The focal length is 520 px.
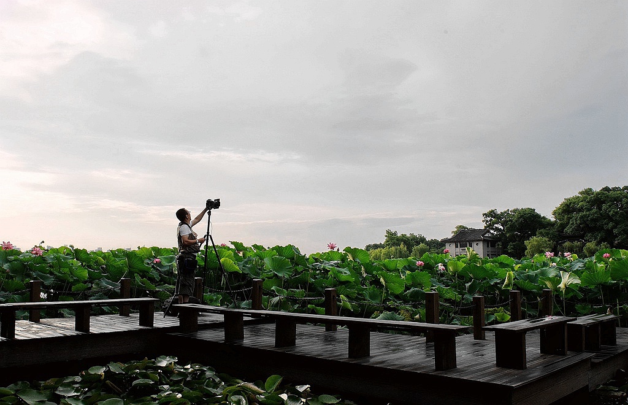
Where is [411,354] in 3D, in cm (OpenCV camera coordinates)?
(83, 128, 443)

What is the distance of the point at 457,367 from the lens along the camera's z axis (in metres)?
3.84

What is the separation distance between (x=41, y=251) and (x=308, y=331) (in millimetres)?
5523

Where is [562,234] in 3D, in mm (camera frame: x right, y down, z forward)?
(18663, 2370, 39375)

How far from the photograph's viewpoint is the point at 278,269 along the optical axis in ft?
25.2

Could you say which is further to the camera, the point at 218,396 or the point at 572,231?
the point at 572,231

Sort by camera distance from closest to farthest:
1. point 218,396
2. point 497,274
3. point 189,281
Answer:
point 218,396
point 189,281
point 497,274

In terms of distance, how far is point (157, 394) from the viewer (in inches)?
162

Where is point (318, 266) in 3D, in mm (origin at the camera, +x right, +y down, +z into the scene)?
(77, 1069, 8750)

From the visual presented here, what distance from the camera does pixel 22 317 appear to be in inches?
294

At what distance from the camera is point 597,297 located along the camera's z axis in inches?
311

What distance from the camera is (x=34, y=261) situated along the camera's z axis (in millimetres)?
8102

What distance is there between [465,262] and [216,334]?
5175mm

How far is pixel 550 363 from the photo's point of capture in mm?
4031

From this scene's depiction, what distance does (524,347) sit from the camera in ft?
12.5

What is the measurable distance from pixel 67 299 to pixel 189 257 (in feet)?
9.99

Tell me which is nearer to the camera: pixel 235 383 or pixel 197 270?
pixel 235 383

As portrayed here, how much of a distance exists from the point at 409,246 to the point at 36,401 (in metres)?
49.4

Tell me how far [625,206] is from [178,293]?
35575mm

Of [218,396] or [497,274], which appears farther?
[497,274]

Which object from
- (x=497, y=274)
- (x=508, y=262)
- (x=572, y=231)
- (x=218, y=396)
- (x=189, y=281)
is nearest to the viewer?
(x=218, y=396)

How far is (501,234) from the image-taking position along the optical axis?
1788 inches

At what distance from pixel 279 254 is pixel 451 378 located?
5.39 meters
